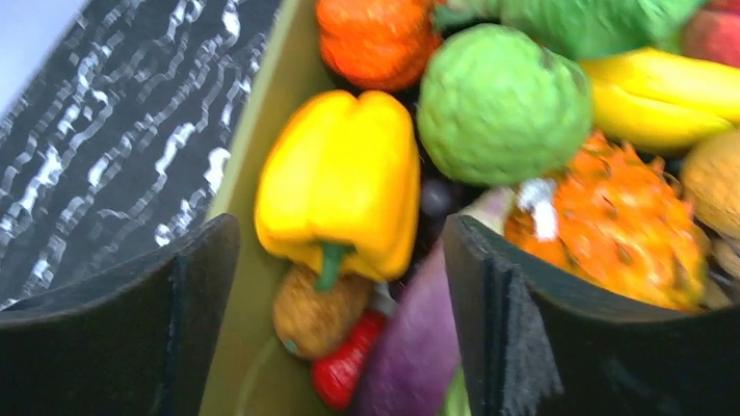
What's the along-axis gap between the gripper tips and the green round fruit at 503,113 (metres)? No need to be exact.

0.04

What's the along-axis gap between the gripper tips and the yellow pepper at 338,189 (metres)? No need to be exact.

0.03

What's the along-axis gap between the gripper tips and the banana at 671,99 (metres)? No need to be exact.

0.08

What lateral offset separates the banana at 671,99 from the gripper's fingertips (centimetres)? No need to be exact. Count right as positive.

16

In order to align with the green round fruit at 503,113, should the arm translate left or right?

right

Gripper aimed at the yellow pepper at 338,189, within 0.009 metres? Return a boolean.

False

